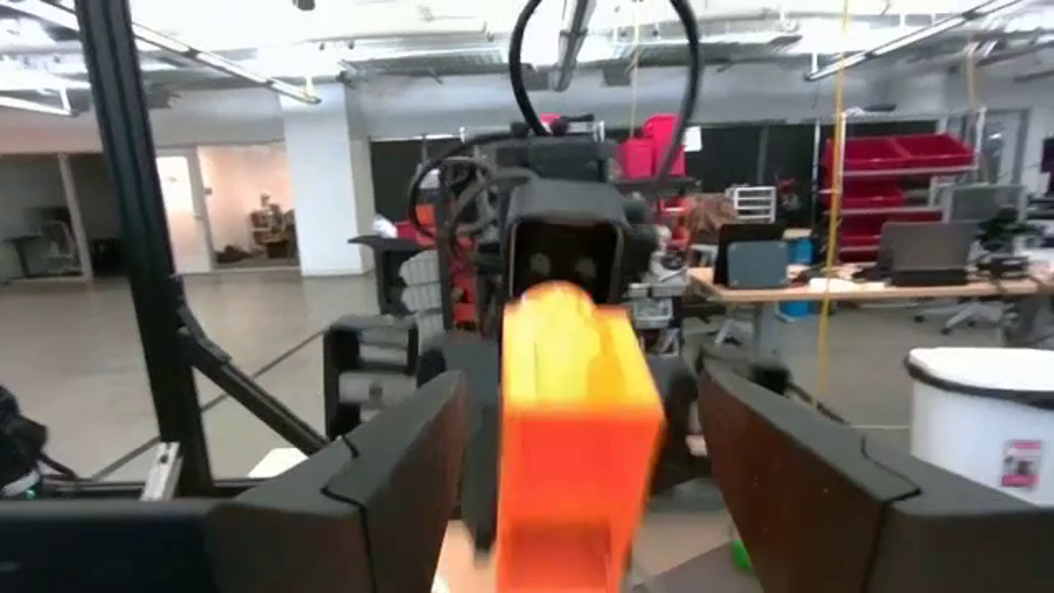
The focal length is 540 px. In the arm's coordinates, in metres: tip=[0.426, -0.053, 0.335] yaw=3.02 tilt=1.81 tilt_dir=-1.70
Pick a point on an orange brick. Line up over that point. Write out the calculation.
Orange brick: at (567, 437)
Spot straight below the gripper: (581, 408)
Offset right in the image: about -0.003 m
Offset up in the image: about 0.000 m
Image right, in the arm's axes = (cos(yaw), sin(yaw)) = (cos(3.02), sin(3.02)) = (-0.993, 0.121)
Image up, in the arm's axes = (-sin(yaw), cos(yaw)) = (-0.121, -0.993)
Move = offset right * image right + offset up * image up = -0.003 * (-0.993, 0.121) + 0.000 * (-0.121, -0.993) = (0.003, 0.000) m
Goal = tip + move = (0.426, -0.053) + (0.003, 0.000) = (0.429, -0.053) m
Distance to move = sqrt(0.003^2 + 0.000^2) = 0.003 m
Already lined up (within 0.02 m)? 0.003 < 0.02, so yes
